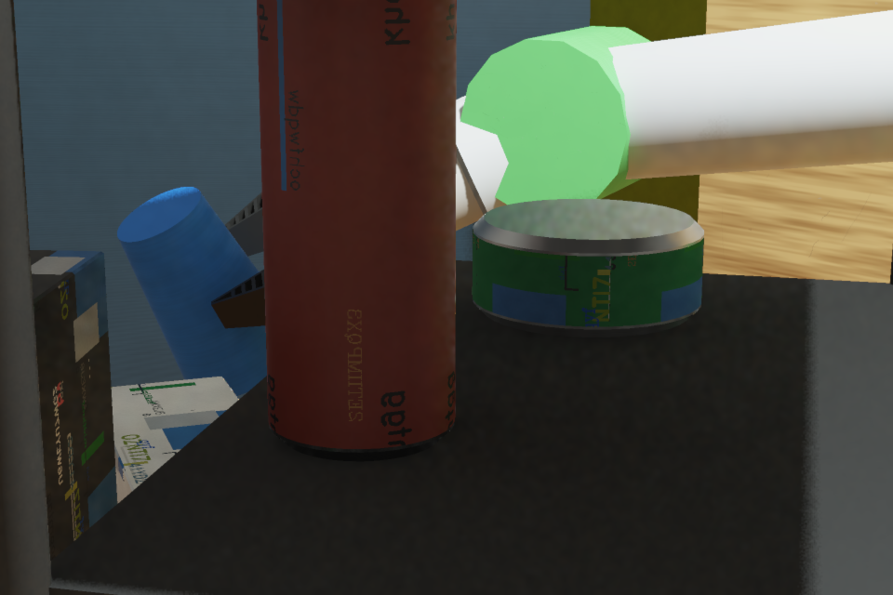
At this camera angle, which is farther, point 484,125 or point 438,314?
point 484,125

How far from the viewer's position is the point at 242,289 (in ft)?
2.882

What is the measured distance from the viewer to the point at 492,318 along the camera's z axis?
561 millimetres

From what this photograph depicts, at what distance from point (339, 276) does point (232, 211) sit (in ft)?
7.891

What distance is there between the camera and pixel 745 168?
2.743 ft

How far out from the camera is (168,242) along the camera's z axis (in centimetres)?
87.9

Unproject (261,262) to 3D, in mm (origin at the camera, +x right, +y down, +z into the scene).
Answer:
(-334, -63, 2801)

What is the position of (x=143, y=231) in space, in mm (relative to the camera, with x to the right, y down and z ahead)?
(-174, -38, 888)

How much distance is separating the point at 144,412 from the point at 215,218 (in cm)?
22.2

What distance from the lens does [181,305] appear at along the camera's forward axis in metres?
0.896

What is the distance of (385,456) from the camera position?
420 mm

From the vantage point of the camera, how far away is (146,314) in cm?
282.7

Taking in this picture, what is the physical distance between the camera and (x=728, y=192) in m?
1.158

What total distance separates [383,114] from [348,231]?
0.103ft

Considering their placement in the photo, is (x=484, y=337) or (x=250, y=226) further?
(x=250, y=226)

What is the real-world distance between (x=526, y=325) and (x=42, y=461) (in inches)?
9.46

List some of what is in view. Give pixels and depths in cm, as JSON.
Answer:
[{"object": "cup", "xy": [187, 283], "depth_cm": 89.0}]

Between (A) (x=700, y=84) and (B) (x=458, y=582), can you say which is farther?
(A) (x=700, y=84)
